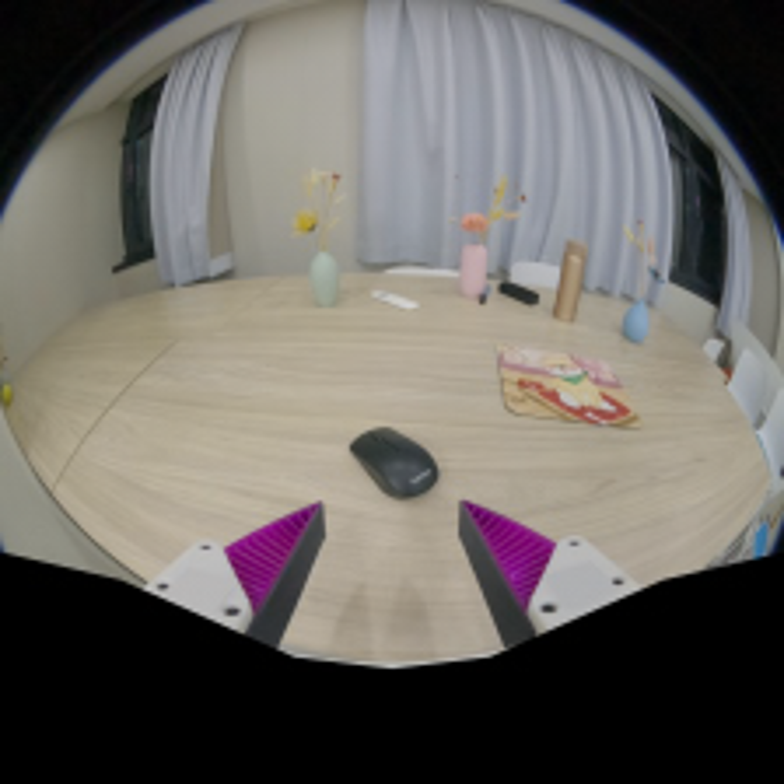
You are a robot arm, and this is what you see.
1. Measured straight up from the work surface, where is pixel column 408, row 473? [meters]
0.029
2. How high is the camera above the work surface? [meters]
0.269
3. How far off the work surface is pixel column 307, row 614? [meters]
0.000
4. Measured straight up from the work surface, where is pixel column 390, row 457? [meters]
0.030
